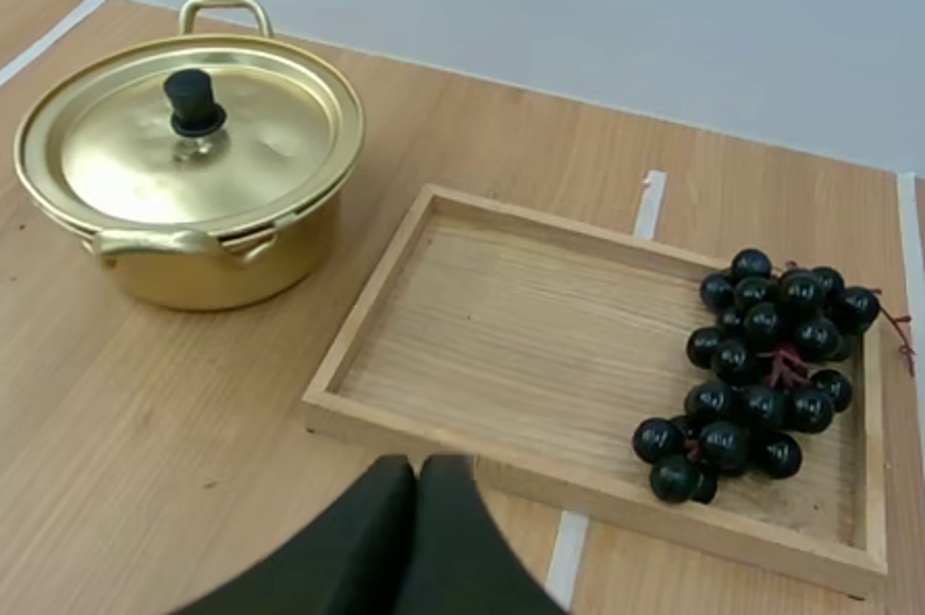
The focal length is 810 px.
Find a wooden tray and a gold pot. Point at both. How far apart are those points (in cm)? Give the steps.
Wooden tray: at (510, 337), depth ≈ 41.5 cm
Gold pot: at (196, 154), depth ≈ 39.4 cm
Offset in the image plane ≈ 17.9 cm
Depth offset = 41.5 - 39.4 = 2.1 cm
Total distance = √(offset in the image plane² + depth offset²) = √(17.9² + 2.1²) = 18.0 cm
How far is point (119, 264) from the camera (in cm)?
38.2
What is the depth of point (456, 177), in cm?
51.1
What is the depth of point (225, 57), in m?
0.460
